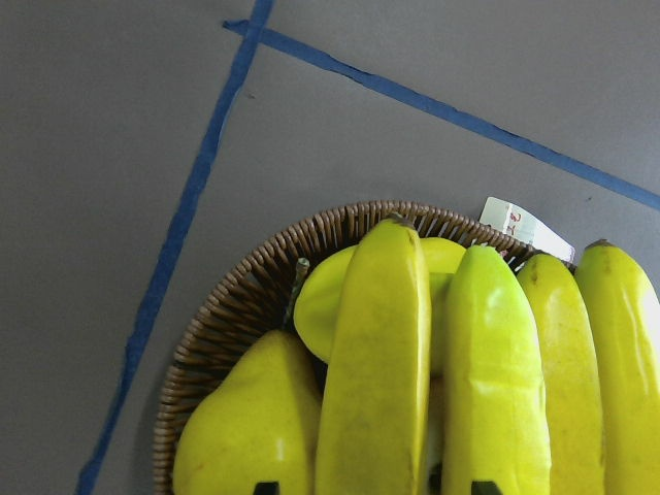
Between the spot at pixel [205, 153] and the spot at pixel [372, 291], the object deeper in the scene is the spot at pixel [205, 153].
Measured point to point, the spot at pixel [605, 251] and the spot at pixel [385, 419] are 6.0 inches apart.
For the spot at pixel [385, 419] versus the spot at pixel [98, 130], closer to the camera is the spot at pixel [385, 419].
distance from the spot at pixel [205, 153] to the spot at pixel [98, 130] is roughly 2.2 inches
